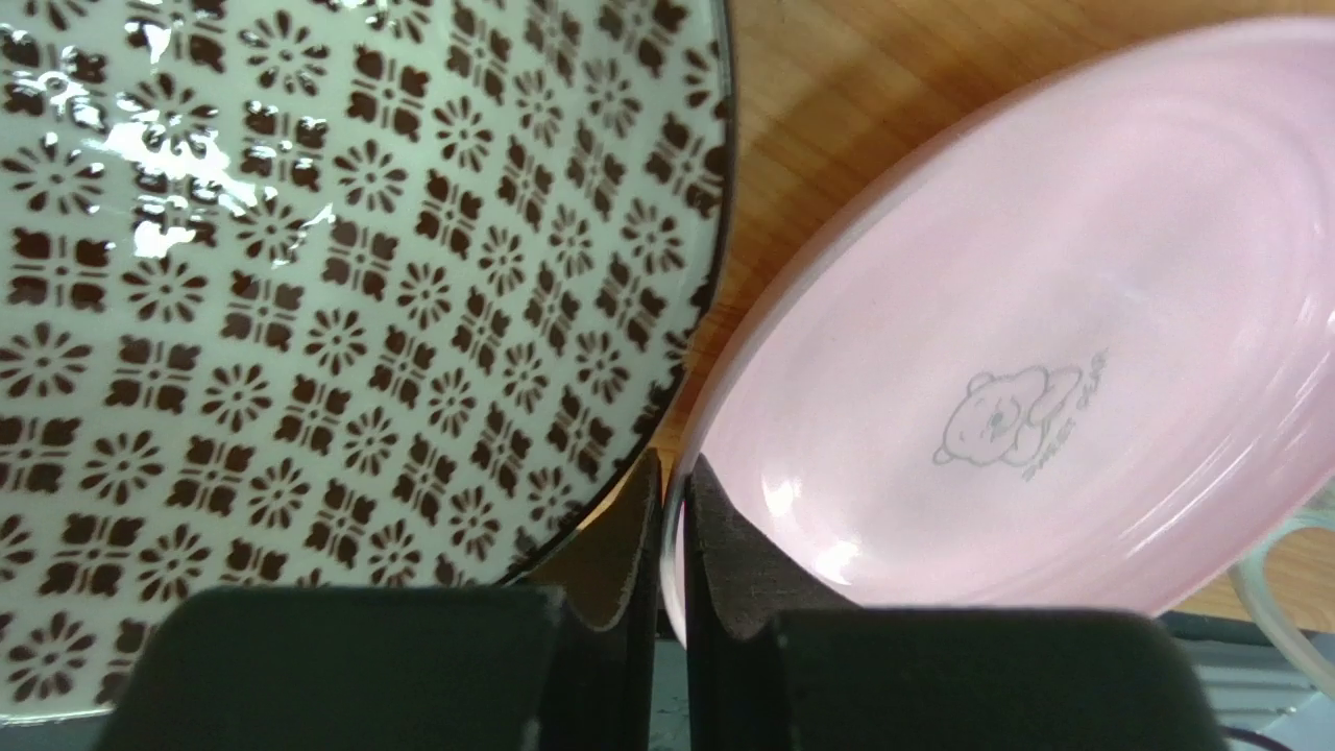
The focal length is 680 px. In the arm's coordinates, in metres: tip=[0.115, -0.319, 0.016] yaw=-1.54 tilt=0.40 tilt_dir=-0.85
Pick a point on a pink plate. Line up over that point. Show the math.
Pink plate: at (1013, 424)
Where the gripper would land: (663, 444)
Gap right in the picture ~ 0.103 m
Gap up in the picture ~ -0.017 m (measured parallel to the ground, though from here the point appears above the landing spot)
Picture right, in the arm's axes = (cos(yaw), sin(yaw)) = (cos(-1.54), sin(-1.54)) = (0.031, -1.000)
Picture up, in the arm's axes = (-sin(yaw), cos(yaw)) = (1.000, 0.031)
Move = gap right * picture right + gap up * picture up = 0.103 * (0.031, -1.000) + (-0.017) * (1.000, 0.031) = (-0.014, -0.104) m
Target = tip + move = (0.115, -0.319) + (-0.014, -0.104) = (0.101, -0.423) m
Length of the move = sqrt((-0.014)**2 + (-0.104)**2) = 0.105 m
Already lined up (within 0.02 m)? 0.105 >= 0.02, so no
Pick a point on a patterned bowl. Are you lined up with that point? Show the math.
Patterned bowl: at (363, 233)
Where the gripper would land: (663, 444)
Gap right in the picture ~ -0.050 m
Gap up in the picture ~ 0.058 m
Picture right, in the arm's axes = (cos(yaw), sin(yaw)) = (cos(-1.54), sin(-1.54)) = (0.031, -1.000)
Picture up, in the arm's axes = (-sin(yaw), cos(yaw)) = (1.000, 0.031)
Move = gap right * picture right + gap up * picture up = -0.050 * (0.031, -1.000) + 0.058 * (1.000, 0.031) = (0.056, 0.052) m
Target = tip + move = (0.115, -0.319) + (0.056, 0.052) = (0.171, -0.267) m
Length of the move = sqrt(0.056**2 + 0.052**2) = 0.076 m
Lined up (within 0.02 m)? 0.076 >= 0.02, so no
